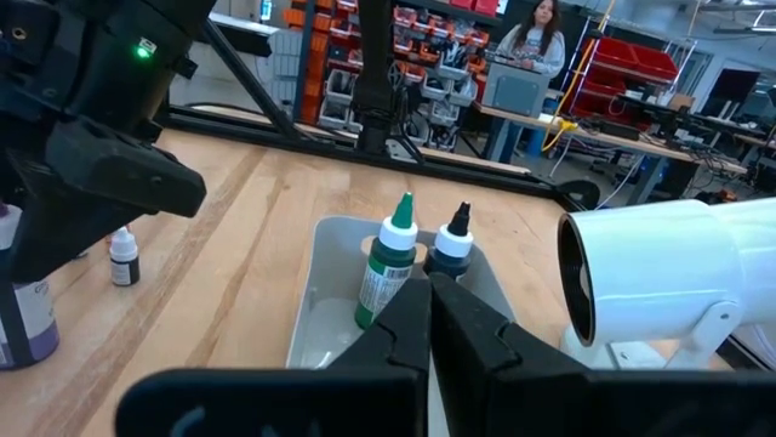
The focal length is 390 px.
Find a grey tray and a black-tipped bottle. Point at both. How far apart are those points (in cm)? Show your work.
Grey tray: pixel (327, 331), depth: about 31.4 cm
Black-tipped bottle: pixel (449, 260), depth: about 29.8 cm
Offset in the image plane: about 11.1 cm
Depth offset = 31.4 - 29.8 = 1.6 cm
Straight-line distance = sqrt(offset in the image plane^2 + depth offset^2) = sqrt(11.1^2 + 1.6^2) = 11.2 cm
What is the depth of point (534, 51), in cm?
280.0
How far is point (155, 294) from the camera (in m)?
0.312
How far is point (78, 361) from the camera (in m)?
0.247
